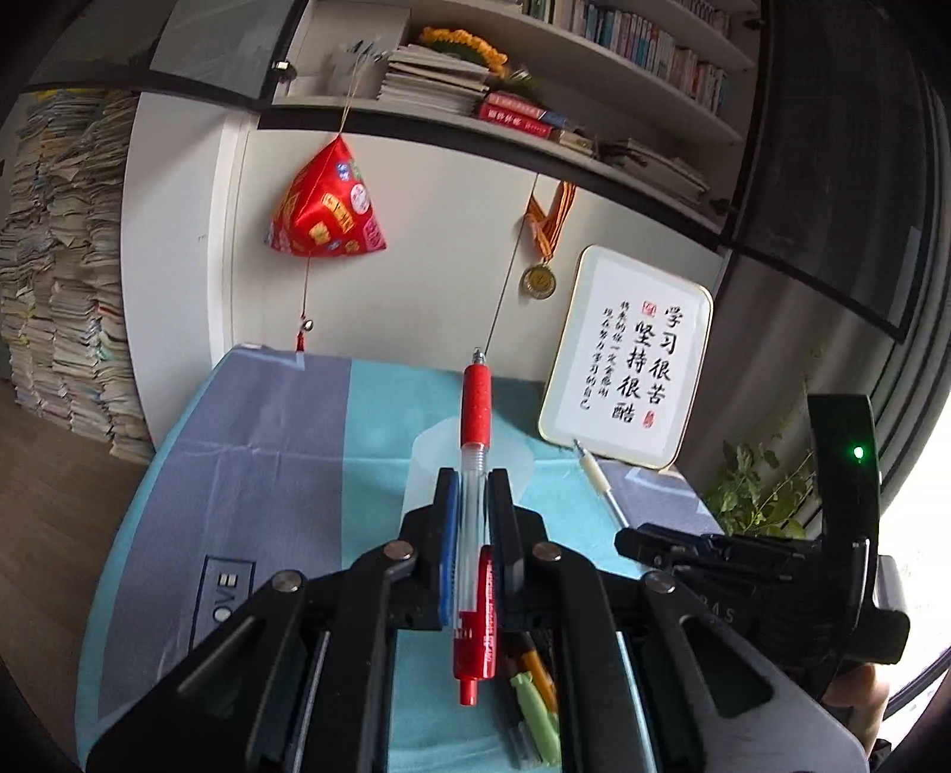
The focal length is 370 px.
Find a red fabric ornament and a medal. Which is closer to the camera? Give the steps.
Red fabric ornament: at (325, 213), depth ~ 41.3 cm
Medal: at (539, 283), depth ~ 66.6 cm
Comparison: 41.3 < 66.6
Answer: red fabric ornament
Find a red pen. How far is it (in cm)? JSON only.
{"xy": [474, 621], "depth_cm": 9.2}
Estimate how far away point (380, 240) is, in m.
0.555
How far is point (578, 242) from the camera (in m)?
0.645
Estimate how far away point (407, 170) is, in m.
0.521
